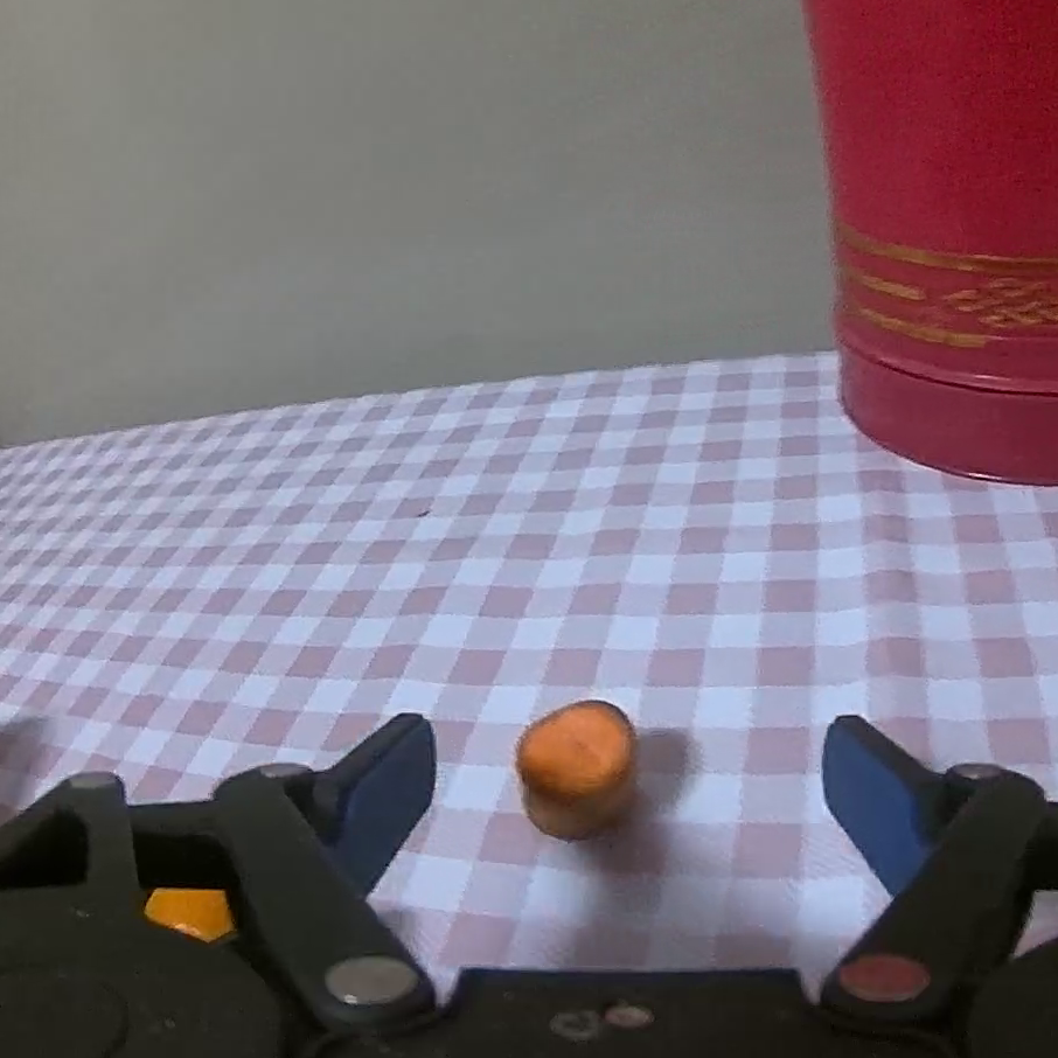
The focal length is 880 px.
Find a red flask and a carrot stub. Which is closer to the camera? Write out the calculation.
Red flask: at (1017, 51), depth ≈ 20.4 cm
Carrot stub: at (577, 752), depth ≈ 18.3 cm
Comparison: 18.3 < 20.4
Closer: carrot stub
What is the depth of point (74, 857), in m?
0.07
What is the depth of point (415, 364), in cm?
47.3
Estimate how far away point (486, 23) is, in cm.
36.3
